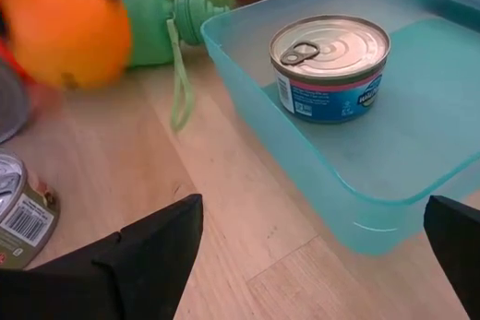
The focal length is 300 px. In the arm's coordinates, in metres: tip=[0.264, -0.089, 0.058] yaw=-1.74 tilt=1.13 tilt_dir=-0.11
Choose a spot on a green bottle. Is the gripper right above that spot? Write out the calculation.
Green bottle: at (167, 29)
Where the gripper would land: (321, 275)
Offset right in the image ≈ -0.116 m
Offset up in the image ≈ 0.200 m
Image right, in the arm's axes = (cos(yaw), sin(yaw)) = (cos(-1.74), sin(-1.74)) = (-0.168, -0.986)
Image up, in the arm's axes = (-sin(yaw), cos(yaw)) = (0.986, -0.168)
Move = offset right × image right + offset up × image up = -0.116 × (-0.168, -0.986) + 0.200 × (0.986, -0.168) = (0.217, 0.081) m
Target = tip + move = (0.264, -0.089) + (0.217, 0.081) = (0.481, -0.008) m
Distance to move = √(0.217² + 0.081²) = 0.232 m
Lined up (within 0.02 m)? 0.232 ≥ 0.02, so no
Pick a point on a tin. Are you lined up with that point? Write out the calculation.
Tin: at (330, 65)
Where the gripper would land: (321, 275)
Offset right in the image ≈ 0.018 m
Offset up in the image ≈ 0.121 m
Image right, in the arm's axes = (cos(yaw), sin(yaw)) = (cos(-1.74), sin(-1.74)) = (-0.168, -0.986)
Image up, in the arm's axes = (-sin(yaw), cos(yaw)) = (0.986, -0.168)
Move = offset right × image right + offset up × image up = 0.018 × (-0.168, -0.986) + 0.121 × (0.986, -0.168) = (0.116, -0.038) m
Target = tip + move = (0.264, -0.089) + (0.116, -0.038) = (0.380, -0.127) m
Distance to move = √(0.116² + (-0.038)²) = 0.122 m
Lined up (within 0.02 m)? 0.122 ≥ 0.02, so no
